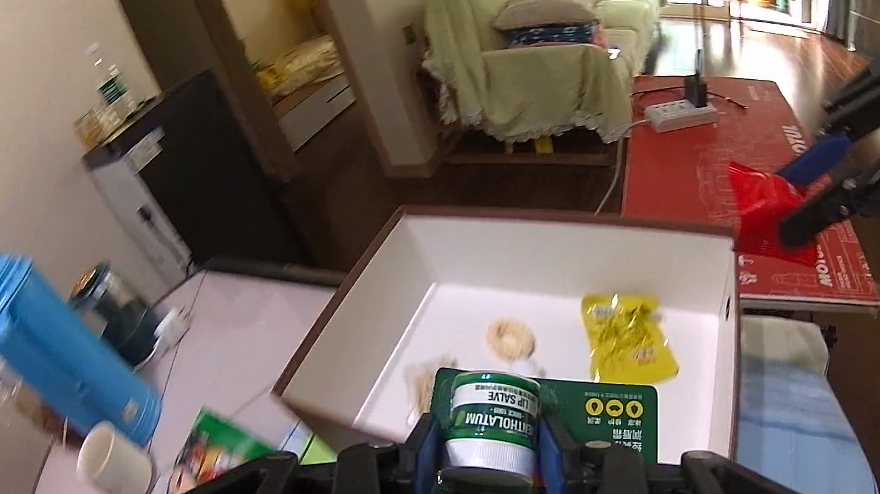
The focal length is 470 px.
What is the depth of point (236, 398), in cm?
51.6
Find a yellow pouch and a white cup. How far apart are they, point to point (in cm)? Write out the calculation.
Yellow pouch: pixel (629, 351), depth: about 42.9 cm
White cup: pixel (112, 464), depth: about 39.1 cm
Offset across the image: about 59.5 cm
Depth offset = 42.9 - 39.1 = 3.8 cm
Distance = sqrt(offset across the image^2 + depth offset^2) = sqrt(59.5^2 + 3.8^2) = 59.6 cm
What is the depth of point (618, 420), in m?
0.169
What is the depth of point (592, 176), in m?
1.954
